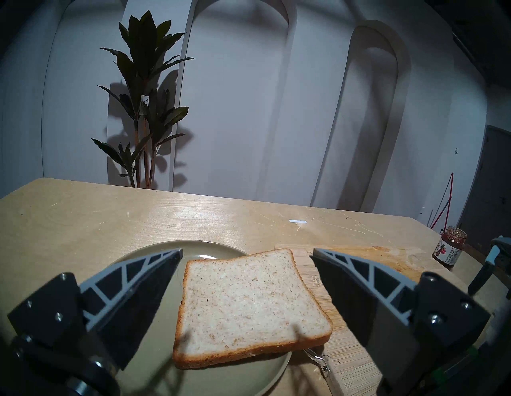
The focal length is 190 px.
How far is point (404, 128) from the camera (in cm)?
176.4
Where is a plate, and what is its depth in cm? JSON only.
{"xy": [151, 374], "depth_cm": 11.6}
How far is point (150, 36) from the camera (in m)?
0.934
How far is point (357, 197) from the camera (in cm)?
217.2
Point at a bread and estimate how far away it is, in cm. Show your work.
Position in the image: (247, 305)
Endpoints: (178, 317), (310, 293)
Apparent size = √((310 − 178)² + (317 − 293)²) = 134 px
Real size ≈ 12.4 cm
Depth = focal length × real size ÷ apparent size = 190 × 12.4 ÷ 134 = 17.6 cm
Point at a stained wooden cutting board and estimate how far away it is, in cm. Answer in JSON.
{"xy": [359, 376], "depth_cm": 12.9}
